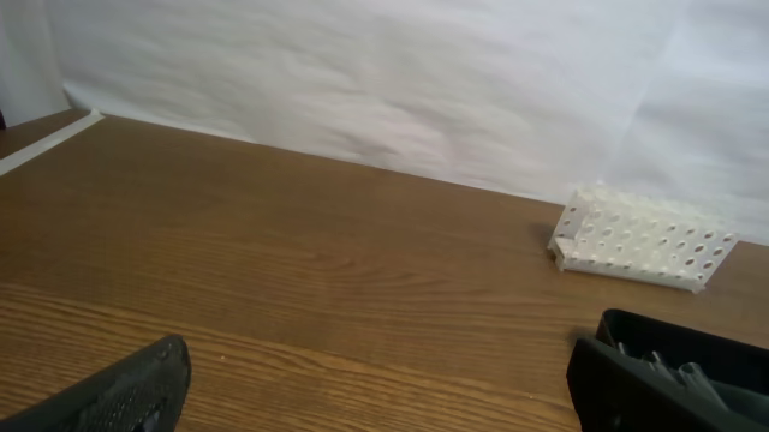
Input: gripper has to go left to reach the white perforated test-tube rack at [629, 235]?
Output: No
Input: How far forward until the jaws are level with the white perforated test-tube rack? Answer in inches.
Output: Still 13.1 inches.
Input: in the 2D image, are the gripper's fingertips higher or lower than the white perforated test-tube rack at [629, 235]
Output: In the 2D image, the gripper's fingertips appear lower than the white perforated test-tube rack at [629, 235].
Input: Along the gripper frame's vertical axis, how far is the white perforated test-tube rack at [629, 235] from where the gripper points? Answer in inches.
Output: Shift 5.6 inches down.
